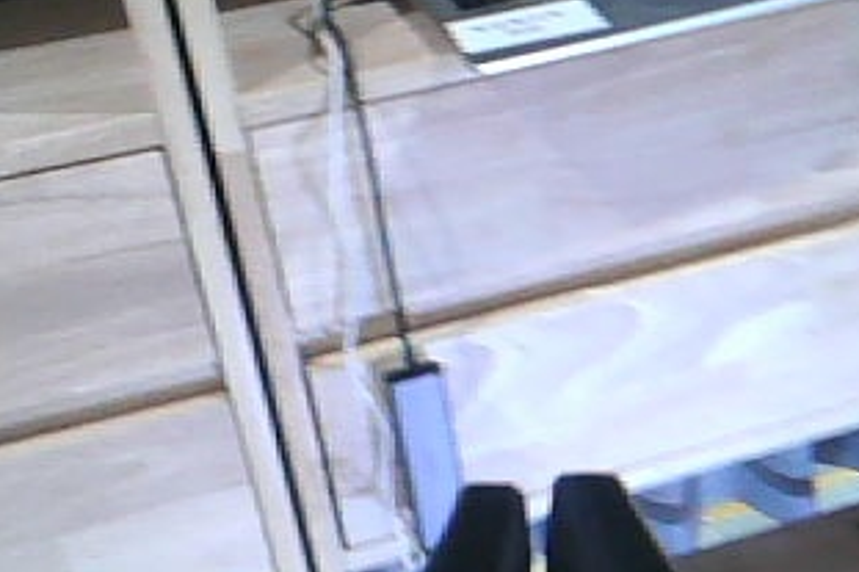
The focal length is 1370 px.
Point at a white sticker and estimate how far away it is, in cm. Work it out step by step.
Pixel: (553, 20)
Endpoints: (454, 39), (598, 12)
Size in pixels = sqrt((598 - 454)^2 + (39 - 12)^2) = 147 px
Real size ≈ 8.2 cm
Distance = focal length * real size / size in pixels = 1370 * 8.2 / 147 = 76.4 cm
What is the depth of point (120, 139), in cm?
72.1
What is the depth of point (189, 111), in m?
0.727
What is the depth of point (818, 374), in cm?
91.7
